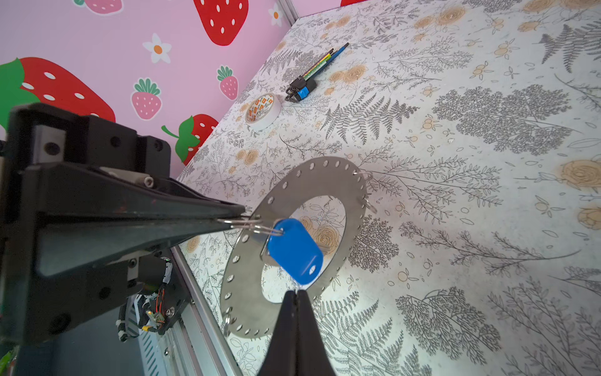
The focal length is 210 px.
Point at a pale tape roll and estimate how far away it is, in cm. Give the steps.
Position in the image: (261, 114)
Opposite edges: (248, 124), (278, 99)
Span in the image = √((278 - 248)² + (124 - 99)²) = 39 px
Physical span ≈ 8.8 cm
Depth = focal length · physical span / span in the image = 210 · 8.8 / 39 = 47.4 cm
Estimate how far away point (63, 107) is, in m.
0.470
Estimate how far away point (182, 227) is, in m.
0.094
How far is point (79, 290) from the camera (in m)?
0.103
